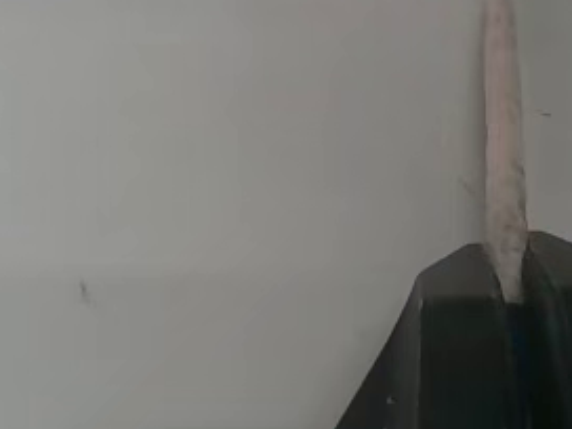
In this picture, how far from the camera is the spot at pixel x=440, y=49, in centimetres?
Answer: ~11.7 cm
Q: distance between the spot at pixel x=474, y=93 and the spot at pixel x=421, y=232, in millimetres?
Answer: ~22 mm
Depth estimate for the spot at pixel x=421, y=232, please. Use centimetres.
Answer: ~10.5 cm
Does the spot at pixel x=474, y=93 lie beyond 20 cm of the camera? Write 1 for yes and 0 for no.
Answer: 0
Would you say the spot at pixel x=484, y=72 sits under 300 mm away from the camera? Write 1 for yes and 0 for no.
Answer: 1
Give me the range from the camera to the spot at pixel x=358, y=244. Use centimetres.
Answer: ~10.6 cm
